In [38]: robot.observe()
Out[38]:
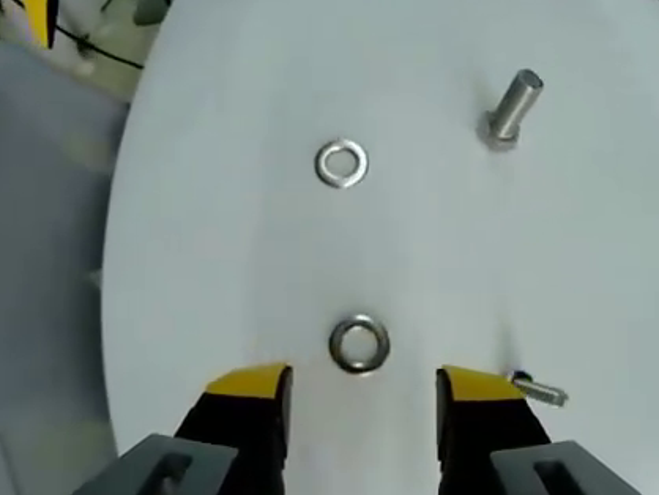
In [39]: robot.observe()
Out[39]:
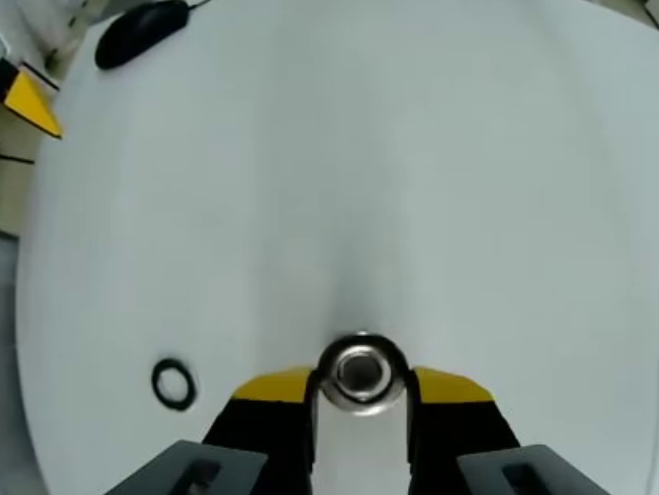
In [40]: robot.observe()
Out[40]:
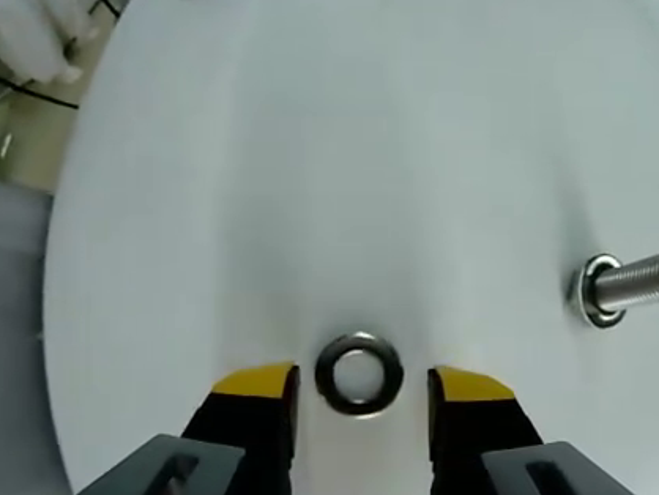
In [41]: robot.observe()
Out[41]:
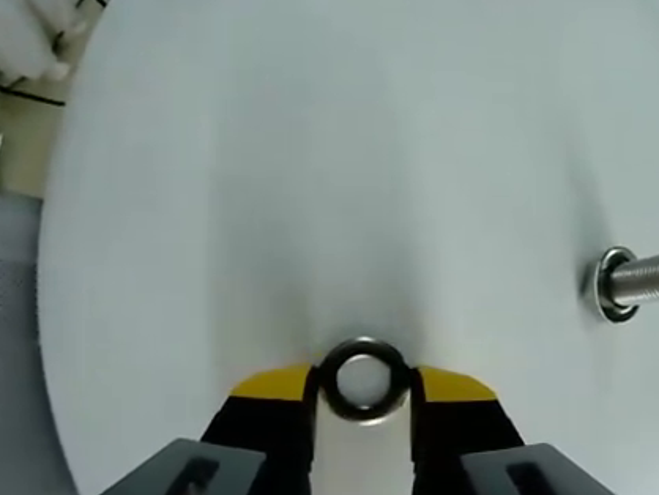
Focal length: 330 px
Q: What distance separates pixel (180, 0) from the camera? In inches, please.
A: Roughly 6.7 in from the viewpoint.
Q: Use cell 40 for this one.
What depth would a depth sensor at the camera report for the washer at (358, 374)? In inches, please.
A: It's about 5.0 in away.
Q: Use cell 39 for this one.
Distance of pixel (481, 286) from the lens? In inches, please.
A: Depth: 7.5 in.
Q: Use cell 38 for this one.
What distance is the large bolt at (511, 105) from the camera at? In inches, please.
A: Around 6.7 in.
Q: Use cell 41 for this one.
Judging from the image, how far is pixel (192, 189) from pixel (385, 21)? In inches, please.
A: About 5.3 in apart.
